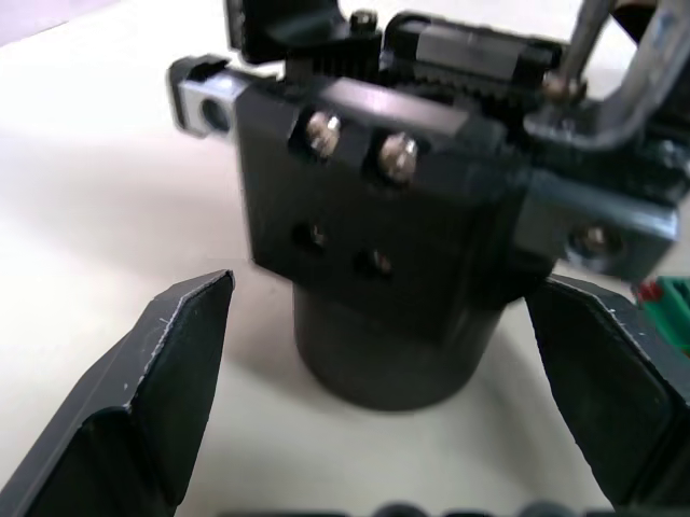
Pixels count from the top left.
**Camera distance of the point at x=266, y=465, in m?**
0.08 m

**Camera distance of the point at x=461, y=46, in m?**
0.08 m

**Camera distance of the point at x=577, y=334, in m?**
0.07 m

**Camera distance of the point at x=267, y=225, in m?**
0.06 m

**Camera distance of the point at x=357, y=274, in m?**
0.06 m

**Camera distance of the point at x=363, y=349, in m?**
0.08 m

